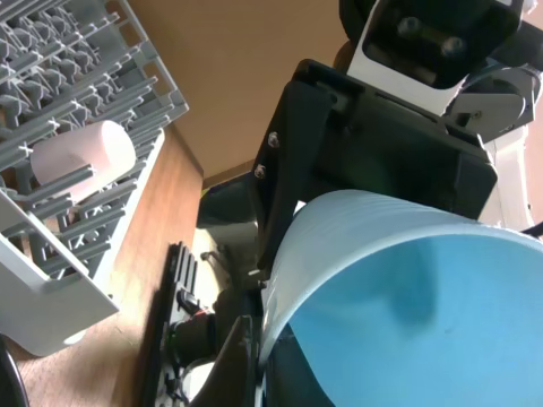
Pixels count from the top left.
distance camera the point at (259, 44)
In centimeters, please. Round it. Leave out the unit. 75
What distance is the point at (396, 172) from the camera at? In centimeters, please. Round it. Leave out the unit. 17
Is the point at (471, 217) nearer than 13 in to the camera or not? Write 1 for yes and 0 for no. 1
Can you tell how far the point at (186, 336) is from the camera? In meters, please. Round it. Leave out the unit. 0.48
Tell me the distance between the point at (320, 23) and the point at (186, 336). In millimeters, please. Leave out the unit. 624
